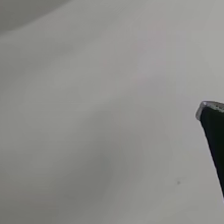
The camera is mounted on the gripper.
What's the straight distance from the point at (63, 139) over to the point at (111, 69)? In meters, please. It comes to 0.033 meters.
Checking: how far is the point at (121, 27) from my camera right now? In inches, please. It's about 6.2 inches away.
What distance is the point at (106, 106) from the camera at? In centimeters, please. 14.9 centimeters, roughly.
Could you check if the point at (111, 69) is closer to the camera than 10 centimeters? nope
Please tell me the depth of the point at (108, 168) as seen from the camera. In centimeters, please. It's about 13.9 centimeters away.
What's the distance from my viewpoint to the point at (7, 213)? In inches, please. Maybe 4.8 inches.
